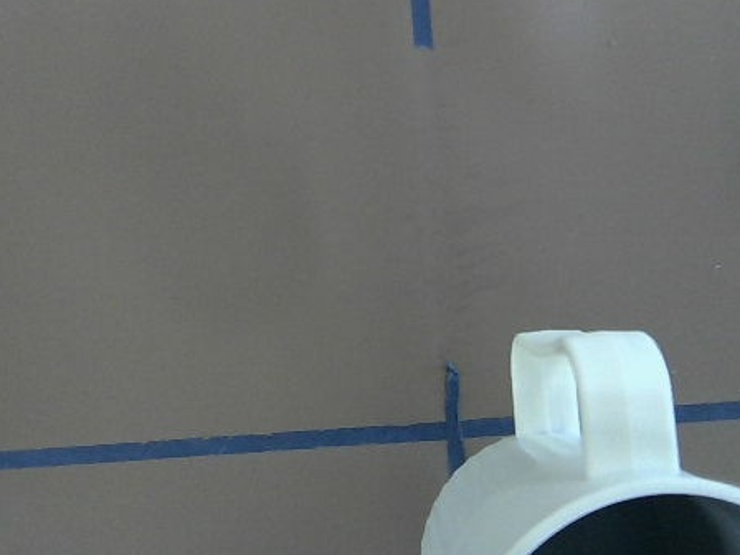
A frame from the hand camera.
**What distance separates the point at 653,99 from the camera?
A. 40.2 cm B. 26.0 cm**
A

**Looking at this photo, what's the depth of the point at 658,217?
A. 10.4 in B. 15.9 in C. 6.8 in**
B

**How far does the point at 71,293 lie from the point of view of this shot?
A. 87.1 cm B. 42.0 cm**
B

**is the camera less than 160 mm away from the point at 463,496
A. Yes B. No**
B

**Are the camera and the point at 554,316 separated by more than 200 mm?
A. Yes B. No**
A

